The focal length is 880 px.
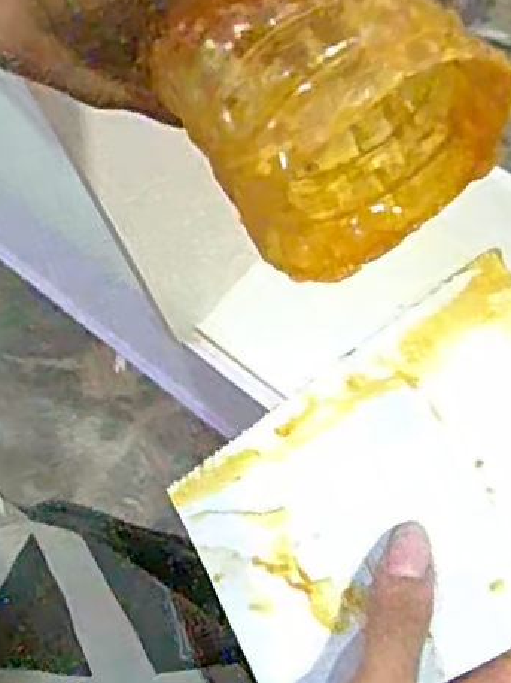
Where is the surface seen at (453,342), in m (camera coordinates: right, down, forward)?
(0.068, 0.001, 0.301)

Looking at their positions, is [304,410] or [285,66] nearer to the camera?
[285,66]

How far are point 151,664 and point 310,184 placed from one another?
0.23 metres

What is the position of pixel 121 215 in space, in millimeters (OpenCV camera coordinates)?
(-154, -142, 1063)

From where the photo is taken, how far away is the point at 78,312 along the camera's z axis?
5.003ft

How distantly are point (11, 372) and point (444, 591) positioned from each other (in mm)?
1349

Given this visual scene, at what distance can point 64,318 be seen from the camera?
1551 mm

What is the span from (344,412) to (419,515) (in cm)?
4.6

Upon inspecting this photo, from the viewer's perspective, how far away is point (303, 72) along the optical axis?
9.29 inches

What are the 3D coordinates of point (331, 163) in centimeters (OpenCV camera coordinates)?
(2.7, -6.1, 31.5)

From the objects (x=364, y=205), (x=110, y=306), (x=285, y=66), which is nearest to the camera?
(x=285, y=66)

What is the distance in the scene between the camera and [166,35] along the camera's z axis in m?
0.26

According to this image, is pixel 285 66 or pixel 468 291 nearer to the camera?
pixel 285 66

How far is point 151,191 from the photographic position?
1.05m

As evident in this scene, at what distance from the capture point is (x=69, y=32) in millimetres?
262

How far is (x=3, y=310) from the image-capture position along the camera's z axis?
5.164ft

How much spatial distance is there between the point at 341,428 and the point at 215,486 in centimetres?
5.8

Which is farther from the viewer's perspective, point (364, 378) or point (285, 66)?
point (364, 378)

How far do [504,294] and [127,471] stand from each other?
1225mm

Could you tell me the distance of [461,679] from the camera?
274 millimetres

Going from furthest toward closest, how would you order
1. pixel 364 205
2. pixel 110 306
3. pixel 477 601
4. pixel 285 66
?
pixel 110 306, pixel 364 205, pixel 477 601, pixel 285 66

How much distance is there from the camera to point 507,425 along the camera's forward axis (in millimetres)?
287

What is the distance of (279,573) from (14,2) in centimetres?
20.1
